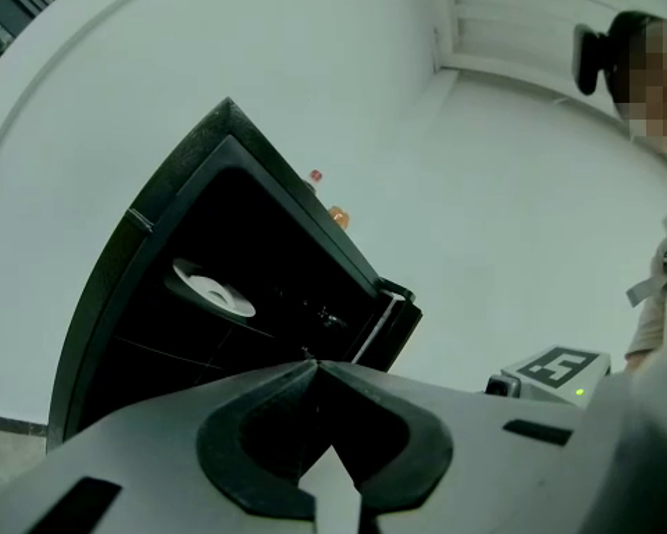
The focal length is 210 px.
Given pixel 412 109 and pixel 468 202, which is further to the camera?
pixel 412 109

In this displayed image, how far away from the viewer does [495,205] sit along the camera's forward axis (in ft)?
2.31

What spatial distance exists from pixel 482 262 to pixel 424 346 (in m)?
0.35

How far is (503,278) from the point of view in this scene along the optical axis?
24.46 inches

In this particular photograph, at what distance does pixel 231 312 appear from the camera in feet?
0.88

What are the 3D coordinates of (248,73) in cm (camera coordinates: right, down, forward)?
(-18.3, -43.8, 34.2)

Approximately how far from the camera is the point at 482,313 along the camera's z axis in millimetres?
612

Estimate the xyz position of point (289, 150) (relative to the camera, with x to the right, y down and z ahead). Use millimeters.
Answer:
(-118, -326, 530)

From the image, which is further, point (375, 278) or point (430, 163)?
point (430, 163)

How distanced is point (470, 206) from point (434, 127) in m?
0.51

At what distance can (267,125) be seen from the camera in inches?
17.60

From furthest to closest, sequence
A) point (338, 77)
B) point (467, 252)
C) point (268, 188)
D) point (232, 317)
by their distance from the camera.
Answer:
point (467, 252) > point (338, 77) > point (232, 317) > point (268, 188)

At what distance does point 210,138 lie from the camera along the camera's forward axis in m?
0.11

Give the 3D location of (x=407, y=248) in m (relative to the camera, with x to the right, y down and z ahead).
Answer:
(0.275, -0.068, 0.759)

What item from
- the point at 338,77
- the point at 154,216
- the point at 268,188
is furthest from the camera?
the point at 338,77

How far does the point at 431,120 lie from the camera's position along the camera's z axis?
3.057 ft

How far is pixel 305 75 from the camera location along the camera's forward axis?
449 mm

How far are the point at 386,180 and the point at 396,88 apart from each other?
0.47 m

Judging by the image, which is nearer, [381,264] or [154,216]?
[154,216]

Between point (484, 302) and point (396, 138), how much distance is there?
846 mm

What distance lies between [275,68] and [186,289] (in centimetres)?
54.3

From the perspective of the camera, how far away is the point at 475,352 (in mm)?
581

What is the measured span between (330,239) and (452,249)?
0.65m
